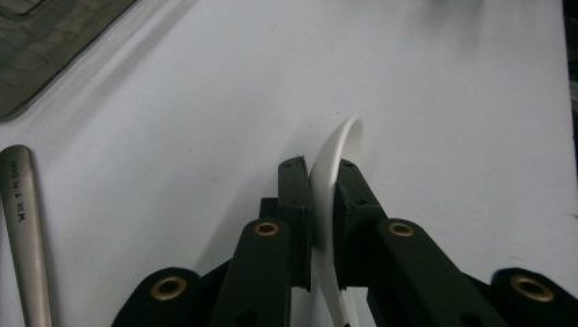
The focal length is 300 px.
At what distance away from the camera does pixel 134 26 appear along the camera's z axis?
0.173 meters

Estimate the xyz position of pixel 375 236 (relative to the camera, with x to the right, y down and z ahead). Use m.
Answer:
(0.021, 0.018, 0.071)

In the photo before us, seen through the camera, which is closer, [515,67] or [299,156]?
[299,156]

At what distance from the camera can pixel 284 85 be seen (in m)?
0.166

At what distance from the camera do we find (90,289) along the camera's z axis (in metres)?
0.113

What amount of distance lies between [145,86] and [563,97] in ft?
0.818

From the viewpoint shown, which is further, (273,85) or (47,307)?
(273,85)

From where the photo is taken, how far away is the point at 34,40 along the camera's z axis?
13.3 cm

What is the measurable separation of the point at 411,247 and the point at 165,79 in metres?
0.147

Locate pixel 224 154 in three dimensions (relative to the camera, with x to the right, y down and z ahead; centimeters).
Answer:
(-3.1, -0.4, 14.3)

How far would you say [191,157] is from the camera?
14.1cm

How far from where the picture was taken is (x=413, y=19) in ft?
0.665

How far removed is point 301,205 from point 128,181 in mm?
92

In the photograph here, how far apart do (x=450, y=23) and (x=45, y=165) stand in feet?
0.831

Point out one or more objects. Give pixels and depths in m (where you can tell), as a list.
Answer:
- metal handle (22, 225): 0.117 m
- white table (438, 82): 0.179 m
- white spoon (344, 136)

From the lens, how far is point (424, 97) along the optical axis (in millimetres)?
172

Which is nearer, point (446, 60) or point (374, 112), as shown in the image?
point (374, 112)

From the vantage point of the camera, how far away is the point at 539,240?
14.0 cm
